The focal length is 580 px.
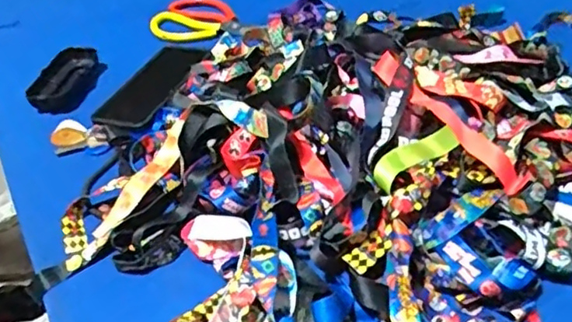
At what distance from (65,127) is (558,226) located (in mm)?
504

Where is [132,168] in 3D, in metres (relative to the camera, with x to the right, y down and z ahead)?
(-0.151, 0.007, 0.569)

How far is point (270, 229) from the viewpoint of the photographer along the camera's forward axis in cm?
47.1

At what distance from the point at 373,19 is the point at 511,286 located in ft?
1.03

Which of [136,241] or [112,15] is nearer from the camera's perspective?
[136,241]

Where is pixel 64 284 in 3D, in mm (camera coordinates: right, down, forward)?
(-190, 106, 496)

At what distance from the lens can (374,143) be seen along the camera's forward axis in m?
0.51

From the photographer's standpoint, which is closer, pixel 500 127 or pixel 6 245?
pixel 500 127

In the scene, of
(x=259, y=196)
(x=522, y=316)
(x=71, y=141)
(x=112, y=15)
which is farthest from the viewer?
(x=112, y=15)

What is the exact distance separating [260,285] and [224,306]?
3.0 cm

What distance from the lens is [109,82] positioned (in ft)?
2.45

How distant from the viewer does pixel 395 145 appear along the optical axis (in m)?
0.51

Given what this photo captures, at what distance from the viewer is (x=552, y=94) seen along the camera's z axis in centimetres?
55.5

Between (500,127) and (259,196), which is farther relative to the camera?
(500,127)

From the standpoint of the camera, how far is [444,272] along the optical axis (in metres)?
0.44

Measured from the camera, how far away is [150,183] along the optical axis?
1.801 feet

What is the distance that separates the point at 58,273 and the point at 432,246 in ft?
1.05

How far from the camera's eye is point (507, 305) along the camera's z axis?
438 millimetres

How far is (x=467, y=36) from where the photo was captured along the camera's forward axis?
2.097 feet

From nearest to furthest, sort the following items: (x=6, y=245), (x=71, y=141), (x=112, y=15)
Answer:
(x=71, y=141)
(x=6, y=245)
(x=112, y=15)

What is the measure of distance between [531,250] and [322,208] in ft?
0.54

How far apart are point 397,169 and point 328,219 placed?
80 mm

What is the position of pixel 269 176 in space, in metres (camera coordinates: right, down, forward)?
(-0.014, 0.013, 0.492)
